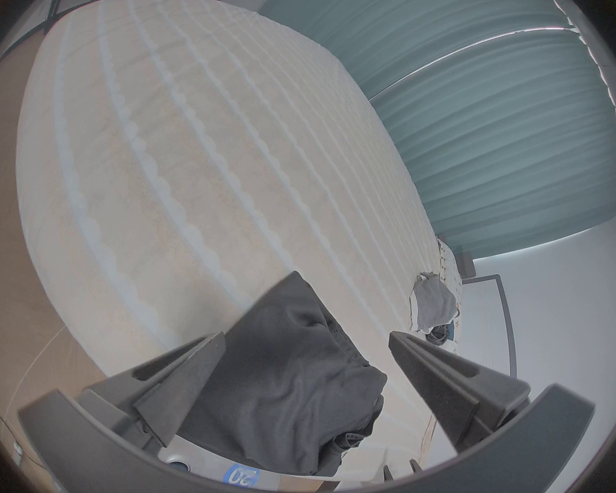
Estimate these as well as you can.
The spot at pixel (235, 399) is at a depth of 12.9 centimeters.
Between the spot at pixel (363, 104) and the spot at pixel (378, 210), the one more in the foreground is the spot at pixel (378, 210).
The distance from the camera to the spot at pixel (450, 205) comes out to 128.2 centimeters.
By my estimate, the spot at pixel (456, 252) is 147.3 centimeters from the camera.
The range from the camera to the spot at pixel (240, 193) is 19.8 centimeters.
